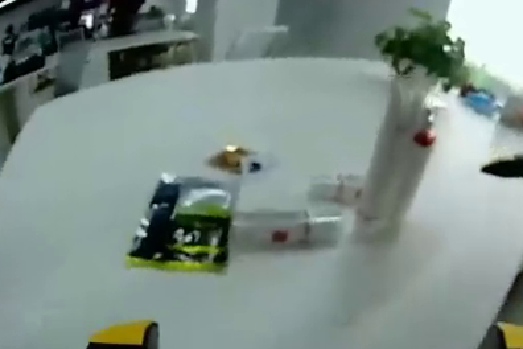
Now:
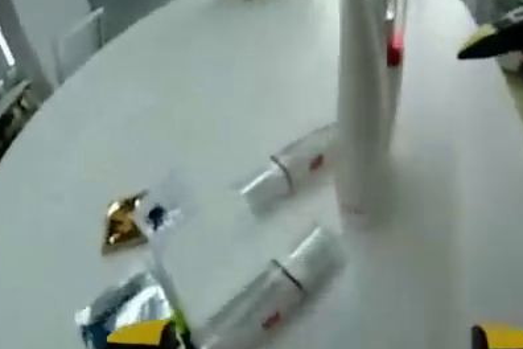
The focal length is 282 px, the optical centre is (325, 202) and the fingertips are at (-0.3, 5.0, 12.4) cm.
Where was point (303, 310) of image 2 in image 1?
[300, 250]
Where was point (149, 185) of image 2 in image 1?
[260, 150]
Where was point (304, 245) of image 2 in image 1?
[326, 218]
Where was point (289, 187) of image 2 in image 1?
[338, 195]
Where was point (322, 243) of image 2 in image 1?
[337, 225]
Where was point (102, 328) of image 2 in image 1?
[177, 189]
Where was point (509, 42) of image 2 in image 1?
out of view
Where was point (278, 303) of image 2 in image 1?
[291, 227]
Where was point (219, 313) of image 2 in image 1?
[252, 213]
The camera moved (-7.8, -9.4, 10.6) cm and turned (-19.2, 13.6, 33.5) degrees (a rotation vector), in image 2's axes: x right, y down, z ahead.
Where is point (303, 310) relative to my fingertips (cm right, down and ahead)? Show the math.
In image 1: (300, 250)
Lens distortion: small
Without the rotation = (300, 250) rotated by (19.2, -13.6, -33.5) degrees = (238, 186)
Shift in y = 186 - 310 = -124 px
Pixels from centre = 186 - 202 = -16 px
Depth = (focal length * move down - pixels from centre * move ahead) / shift = (282 * (-9.4) - (-16) * 10.6) / (-124) = (-2650.8 - (-169.6)) / (-124) = -2481.2 / (-124) = 20.0 cm
Right of the camera: about -1.6 cm
Down from the camera: about 8.0 cm
From the fingertips = (right, down, depth) - fingertips = (-1.6, 8.0, 20.0) - (-0.3, 5.0, 12.4) = (-1.3, 3.0, 7.6) cm
Would closing now pinch that exact spot? no
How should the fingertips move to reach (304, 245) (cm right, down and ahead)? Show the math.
In image 1: (326, 218)
Lens distortion: small
Without the rotation = (326, 218) rotated by (19.2, -13.6, -33.5) degrees = (241, 143)
Shift in y = 143 - 245 = -102 px
Pixels from centre = 143 - 202 = -59 px
Depth = (focal length * move down - pixels from centre * move ahead) / shift = (282 * (-9.4) - (-59) * 10.6) / (-102) = (-2650.8 - (-625.4)) / (-102) = -2025.4 / (-102) = 19.9 cm
Right of the camera = (x - centre x) * depth / focal length = (304 - 325) * 19.9 / 282 = -1.5 cm
Down from the camera = (y - centre y) * depth / focal length = (245 - 202) * 19.9 / 282 = 3.0 cm
From the fingertips = (right, down, depth) - fingertips = (-1.5, 3.0, 19.9) - (-0.3, 5.0, 12.4) = (-1.2, -2.0, 7.5) cm
Would closing now pinch that exact spot? no
